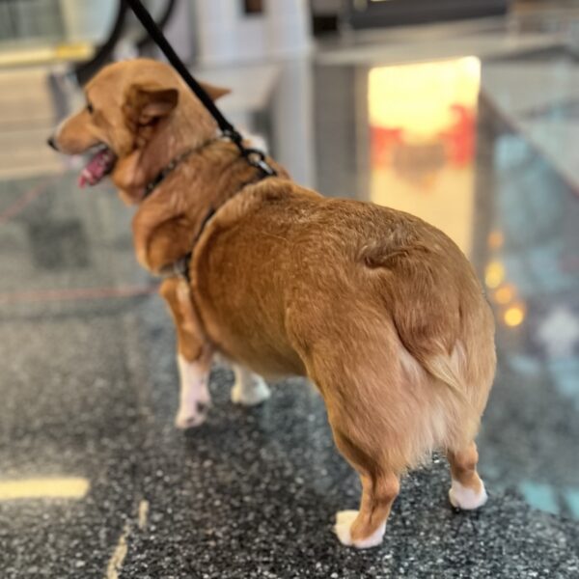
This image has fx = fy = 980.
[INFO] estimated depth of the tan corgi mix dog @ 297,288: 1.04 metres
[INFO] pixel 129,93 depth from viewpoint: 1.23 metres
[INFO] pixel 306,480 distance from the tan corgi mix dog @ 297,288: 0.35 metres
[INFO] 3D dist pixel 339,478 to pixel 129,93: 0.56 metres
